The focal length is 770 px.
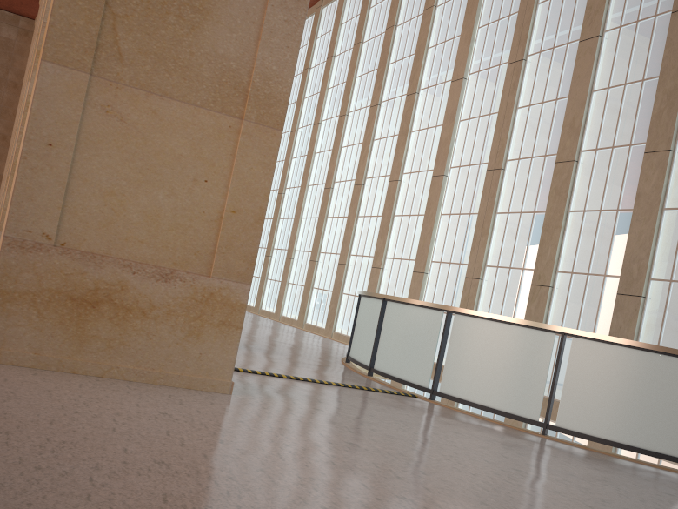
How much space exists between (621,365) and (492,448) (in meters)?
3.05

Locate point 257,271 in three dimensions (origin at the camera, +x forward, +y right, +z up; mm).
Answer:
(43653, -4602, -995)

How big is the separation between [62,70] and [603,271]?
1447 centimetres

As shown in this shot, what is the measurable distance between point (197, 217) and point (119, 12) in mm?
2607

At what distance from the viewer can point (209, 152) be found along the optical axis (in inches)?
388

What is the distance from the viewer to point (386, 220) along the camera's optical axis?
30320mm

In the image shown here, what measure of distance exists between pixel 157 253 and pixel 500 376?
20.6ft

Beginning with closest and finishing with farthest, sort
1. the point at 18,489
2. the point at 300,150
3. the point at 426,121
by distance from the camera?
the point at 18,489
the point at 426,121
the point at 300,150

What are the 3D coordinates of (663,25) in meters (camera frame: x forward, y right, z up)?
(19.28, 8.09, 5.69)

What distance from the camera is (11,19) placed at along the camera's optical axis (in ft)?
190

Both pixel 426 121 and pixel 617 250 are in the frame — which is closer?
pixel 617 250

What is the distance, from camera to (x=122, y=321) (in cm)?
945

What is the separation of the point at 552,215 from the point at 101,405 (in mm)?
16198

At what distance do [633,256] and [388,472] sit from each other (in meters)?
13.1

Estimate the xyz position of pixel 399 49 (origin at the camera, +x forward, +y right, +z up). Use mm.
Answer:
(32841, 2561, 8667)

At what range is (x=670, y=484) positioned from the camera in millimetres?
9868

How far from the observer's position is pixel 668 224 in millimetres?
17791

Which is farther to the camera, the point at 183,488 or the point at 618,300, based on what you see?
the point at 618,300

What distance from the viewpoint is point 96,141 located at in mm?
9285

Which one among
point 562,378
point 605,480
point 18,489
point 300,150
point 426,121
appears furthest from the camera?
point 300,150

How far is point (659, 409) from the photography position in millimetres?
11342

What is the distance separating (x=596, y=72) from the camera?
832 inches
